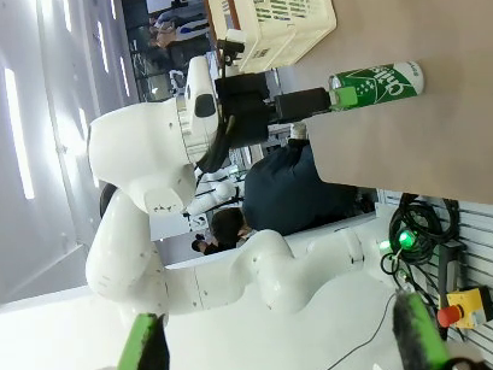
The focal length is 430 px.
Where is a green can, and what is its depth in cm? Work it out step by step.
Position in the image: (388, 82)
Edges: (373, 66), (380, 103)
Size in pixels = √((380 − 373)² + (103 − 66)²) = 38 px
Actual size ≈ 5.3 cm
Depth = focal length × actual size / size in pixels = 430 × 5.3 / 38 = 60.0 cm
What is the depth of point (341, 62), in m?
0.86
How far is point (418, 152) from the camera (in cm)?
66.5
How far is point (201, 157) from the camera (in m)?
0.53
